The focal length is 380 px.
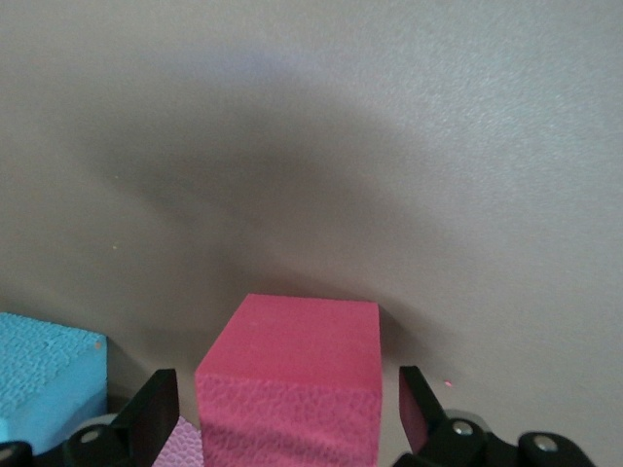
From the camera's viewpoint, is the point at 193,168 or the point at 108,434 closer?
the point at 108,434

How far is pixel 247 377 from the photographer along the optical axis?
0.113 metres

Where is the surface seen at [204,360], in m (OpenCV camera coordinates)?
(-0.035, 0.040, 0.120)

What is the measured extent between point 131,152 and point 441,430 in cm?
15.5

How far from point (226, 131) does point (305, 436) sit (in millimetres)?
115

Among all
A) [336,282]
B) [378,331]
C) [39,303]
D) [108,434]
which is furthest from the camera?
[39,303]

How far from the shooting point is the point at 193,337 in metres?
0.183

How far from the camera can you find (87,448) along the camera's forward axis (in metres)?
0.098

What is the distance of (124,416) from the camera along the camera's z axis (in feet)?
0.374

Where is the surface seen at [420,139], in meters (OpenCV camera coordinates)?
(0.040, -0.036, 0.142)

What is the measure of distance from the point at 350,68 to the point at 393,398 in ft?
0.479

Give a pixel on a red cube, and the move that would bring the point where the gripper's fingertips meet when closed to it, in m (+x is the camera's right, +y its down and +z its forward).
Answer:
(292, 384), offset (0.004, -0.015, -0.053)

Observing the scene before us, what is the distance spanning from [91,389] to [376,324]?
0.149 meters

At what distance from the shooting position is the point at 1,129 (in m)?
0.165

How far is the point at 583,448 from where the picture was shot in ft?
0.557

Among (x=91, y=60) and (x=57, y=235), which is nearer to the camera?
(x=91, y=60)

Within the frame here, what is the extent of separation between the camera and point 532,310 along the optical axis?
155mm

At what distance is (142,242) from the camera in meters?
0.172
